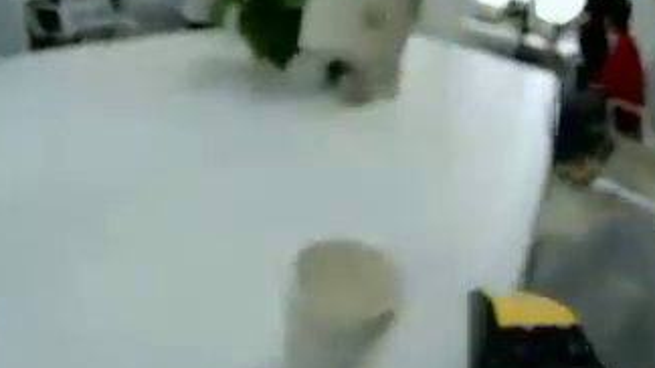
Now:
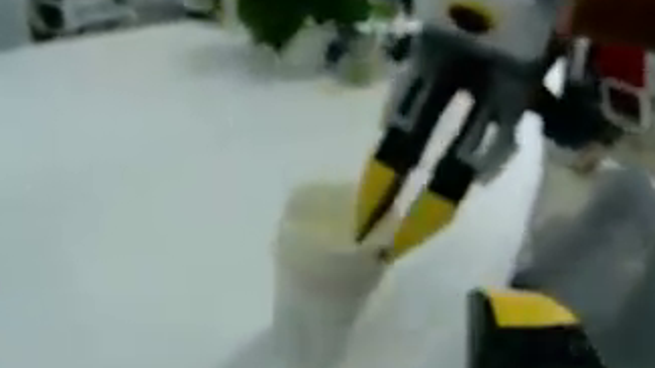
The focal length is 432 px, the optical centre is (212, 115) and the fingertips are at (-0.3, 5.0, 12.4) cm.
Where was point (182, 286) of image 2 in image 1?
[188, 310]
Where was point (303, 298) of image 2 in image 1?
[314, 332]
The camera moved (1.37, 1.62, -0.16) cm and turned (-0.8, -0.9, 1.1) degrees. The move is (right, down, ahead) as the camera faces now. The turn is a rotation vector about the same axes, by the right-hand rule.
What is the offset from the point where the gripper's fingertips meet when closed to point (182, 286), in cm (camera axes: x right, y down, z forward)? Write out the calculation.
Same point in image 1: (188, 310)
Lens distortion: large, but it mostly cancels out here
With the camera's turn undone = (188, 310) rotated by (0.8, 0.9, -1.1) degrees = (199, 303)
Shift in x = 199 − 182 = 17 px
Pixels from centre = 199 − 212 = -13 px
Depth = (focal length × move right − pixels from centre × move ahead) / shift = (432 × 1.37 − (-13) × (-0.16)) / 17 = (591.84 − 2.08) / 17 = 589.76 / 17 = 34.7 cm
Right of the camera ≈ -2.5 cm
Down from the camera ≈ 14.5 cm
From the fingertips = (right, down, depth) − fingertips = (-2.5, 14.5, 34.7) − (-0.3, 5.0, 12.4) = (-2.2, 9.5, 22.3) cm
Between the fingers? no
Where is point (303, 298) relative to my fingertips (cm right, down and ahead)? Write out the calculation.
Same point in image 1: (314, 332)
Lens distortion: too large to triangulate
Estimated depth ≈ 23.9 cm
Right of the camera ≈ 5.5 cm
Down from the camera ≈ 11.0 cm
From the fingertips = (right, down, depth) − fingertips = (5.5, 11.0, 23.9) − (-0.3, 5.0, 12.4) = (5.8, 6.0, 11.5) cm
Between the fingers? no
